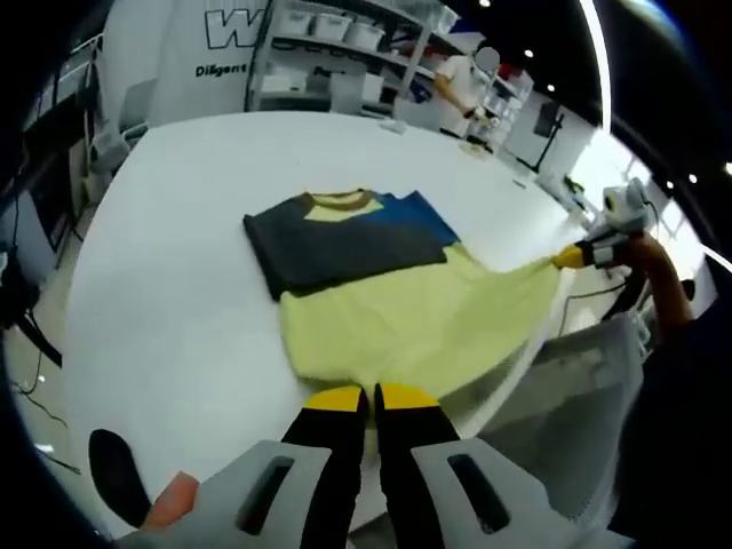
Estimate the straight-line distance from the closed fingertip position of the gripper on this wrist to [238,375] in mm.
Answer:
147

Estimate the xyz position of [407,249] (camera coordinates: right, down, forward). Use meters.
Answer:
(0.058, -0.038, 0.383)

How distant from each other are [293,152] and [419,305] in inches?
19.12

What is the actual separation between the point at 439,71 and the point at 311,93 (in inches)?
44.16

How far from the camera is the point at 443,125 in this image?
4.721ft

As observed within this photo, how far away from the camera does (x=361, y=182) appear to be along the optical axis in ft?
1.671

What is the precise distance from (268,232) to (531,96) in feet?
19.946

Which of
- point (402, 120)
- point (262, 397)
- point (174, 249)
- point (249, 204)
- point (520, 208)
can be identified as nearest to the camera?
point (262, 397)

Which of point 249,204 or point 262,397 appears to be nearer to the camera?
point 262,397

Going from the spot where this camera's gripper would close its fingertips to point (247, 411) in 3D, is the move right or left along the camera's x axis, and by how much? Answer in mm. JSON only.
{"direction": "left", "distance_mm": 108}

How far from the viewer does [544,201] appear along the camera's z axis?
117.7cm

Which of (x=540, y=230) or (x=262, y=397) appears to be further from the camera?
(x=540, y=230)

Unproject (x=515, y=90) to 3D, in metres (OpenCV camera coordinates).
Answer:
(2.619, -3.320, 2.874)

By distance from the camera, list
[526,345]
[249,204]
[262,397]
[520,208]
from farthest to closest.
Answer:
[520,208] → [249,204] → [526,345] → [262,397]

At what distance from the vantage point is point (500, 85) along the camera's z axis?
2729 mm

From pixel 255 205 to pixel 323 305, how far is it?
0.220 meters

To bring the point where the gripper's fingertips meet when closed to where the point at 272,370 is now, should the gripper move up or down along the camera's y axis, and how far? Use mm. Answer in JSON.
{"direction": "down", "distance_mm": 42}

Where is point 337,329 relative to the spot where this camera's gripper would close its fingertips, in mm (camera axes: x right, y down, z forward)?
(-33, 10, 132)

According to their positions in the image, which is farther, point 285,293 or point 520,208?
point 520,208

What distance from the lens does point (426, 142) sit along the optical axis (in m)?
1.037

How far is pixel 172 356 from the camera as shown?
0.172 metres

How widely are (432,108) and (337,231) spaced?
153.8 centimetres

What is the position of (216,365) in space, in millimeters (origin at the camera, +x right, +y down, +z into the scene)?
(-149, 89, 188)

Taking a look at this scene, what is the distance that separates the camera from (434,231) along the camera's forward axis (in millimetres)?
440

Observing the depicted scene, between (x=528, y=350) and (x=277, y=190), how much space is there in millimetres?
513

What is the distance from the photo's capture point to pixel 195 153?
43.3 centimetres

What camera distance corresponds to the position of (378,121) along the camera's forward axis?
1.079 m
